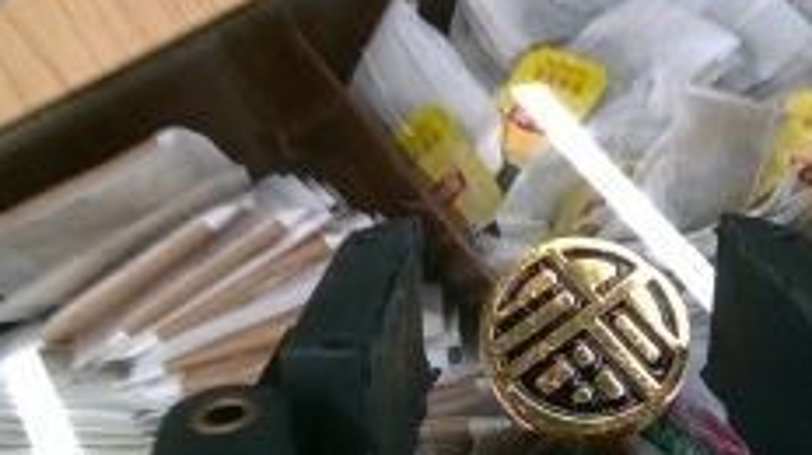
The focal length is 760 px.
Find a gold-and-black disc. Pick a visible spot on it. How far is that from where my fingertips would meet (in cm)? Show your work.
Where the fingertips would meet: pixel (566, 264), depth ≈ 11.2 cm
Gold-and-black disc: pixel (582, 316), depth ≈ 12.2 cm
Forward = object depth - fingertip depth = 12.2 - 11.2 = 1.0 cm
Right of the fingertips ≈ 0.3 cm
Down from the fingertips ≈ 0.9 cm
Total distance = √(forward² + right² + down²) = √(1.0² + 0.3² + 0.9²) = 1.4 cm
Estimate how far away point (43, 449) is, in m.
0.145
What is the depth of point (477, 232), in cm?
17.1
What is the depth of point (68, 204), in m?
0.177
